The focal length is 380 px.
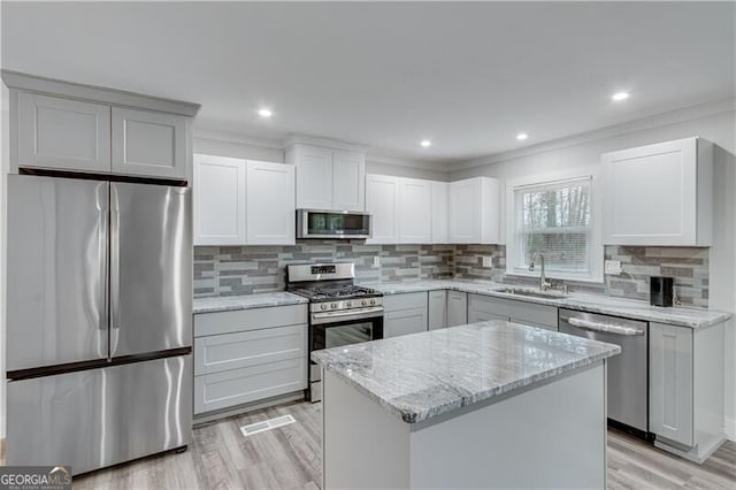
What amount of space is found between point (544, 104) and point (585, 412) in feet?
7.05

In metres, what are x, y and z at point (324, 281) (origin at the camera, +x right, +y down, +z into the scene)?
(-0.47, 0.39, 4.09)

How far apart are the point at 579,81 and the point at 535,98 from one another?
1.10 ft

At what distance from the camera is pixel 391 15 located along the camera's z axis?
1701 mm

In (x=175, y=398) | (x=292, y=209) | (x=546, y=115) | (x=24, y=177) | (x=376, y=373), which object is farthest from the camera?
(x=292, y=209)

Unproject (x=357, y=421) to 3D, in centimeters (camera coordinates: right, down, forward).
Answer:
(-4, 72, 153)

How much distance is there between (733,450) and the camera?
2596 millimetres

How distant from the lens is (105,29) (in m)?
1.79

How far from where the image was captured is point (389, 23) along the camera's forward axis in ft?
5.80

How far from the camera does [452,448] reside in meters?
1.33

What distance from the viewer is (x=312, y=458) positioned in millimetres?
2514

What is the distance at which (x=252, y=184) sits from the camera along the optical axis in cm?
342

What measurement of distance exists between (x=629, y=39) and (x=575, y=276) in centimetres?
240

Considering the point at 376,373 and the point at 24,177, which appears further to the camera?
the point at 24,177

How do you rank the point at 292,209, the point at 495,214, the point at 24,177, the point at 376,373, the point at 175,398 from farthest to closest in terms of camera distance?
the point at 495,214 → the point at 292,209 → the point at 175,398 → the point at 24,177 → the point at 376,373

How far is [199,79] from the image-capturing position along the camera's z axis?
2.37 metres

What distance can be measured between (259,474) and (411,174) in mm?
3704

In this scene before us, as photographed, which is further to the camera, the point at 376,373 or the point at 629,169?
the point at 629,169

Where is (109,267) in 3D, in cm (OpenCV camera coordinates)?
(-161, 14, 234)

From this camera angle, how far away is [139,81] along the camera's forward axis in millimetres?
2338

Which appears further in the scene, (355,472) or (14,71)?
(14,71)

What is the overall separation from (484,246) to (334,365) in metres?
3.58

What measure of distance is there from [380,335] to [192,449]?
1833 mm
